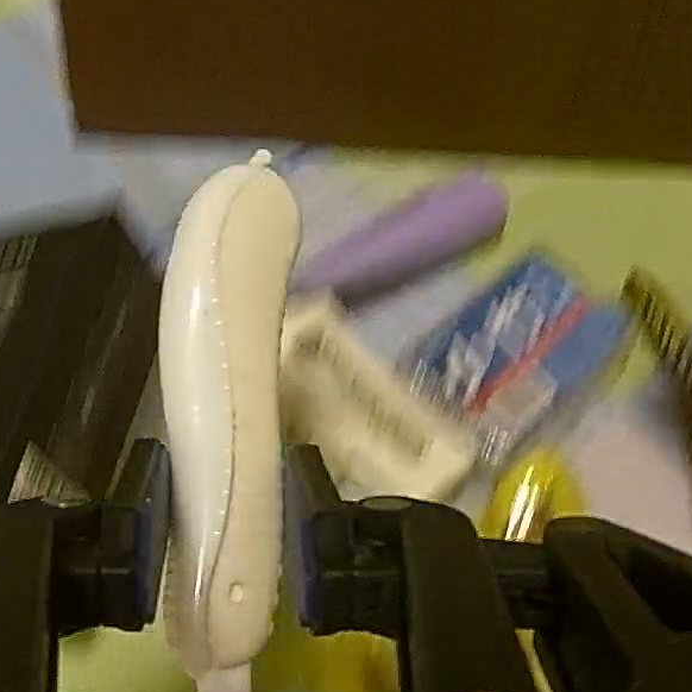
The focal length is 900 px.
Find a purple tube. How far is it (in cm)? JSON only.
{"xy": [450, 218], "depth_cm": 33.7}
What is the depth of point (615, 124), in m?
0.366
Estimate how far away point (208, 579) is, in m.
0.118
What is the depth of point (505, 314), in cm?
29.9
